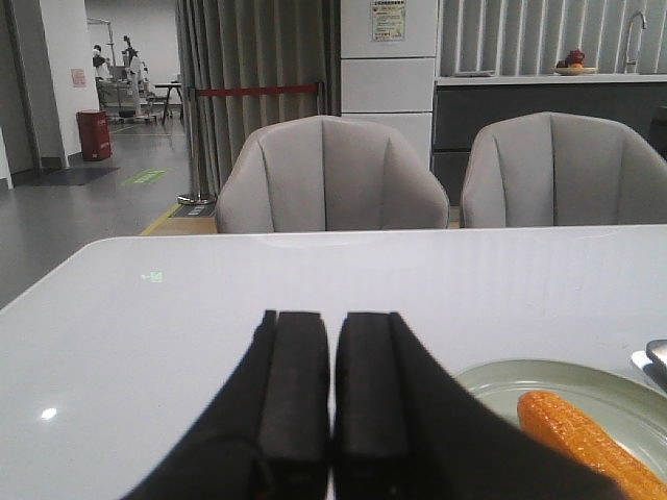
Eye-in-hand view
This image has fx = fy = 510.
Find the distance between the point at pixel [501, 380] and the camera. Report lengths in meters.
0.435 meters
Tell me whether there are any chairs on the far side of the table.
Yes, there are chairs on the far side of the table.
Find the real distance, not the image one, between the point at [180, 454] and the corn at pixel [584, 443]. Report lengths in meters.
0.332 meters
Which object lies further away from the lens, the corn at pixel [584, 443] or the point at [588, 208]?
the point at [588, 208]
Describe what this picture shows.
A dark two-fingered gripper reaches over a white table with a pale green plate holding an orange, bumpy, corn-like item, with two padded chairs and a room with cabinets and a curtain behind.
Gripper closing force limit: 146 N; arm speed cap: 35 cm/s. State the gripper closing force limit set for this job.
The gripper closing force limit is 146 N.
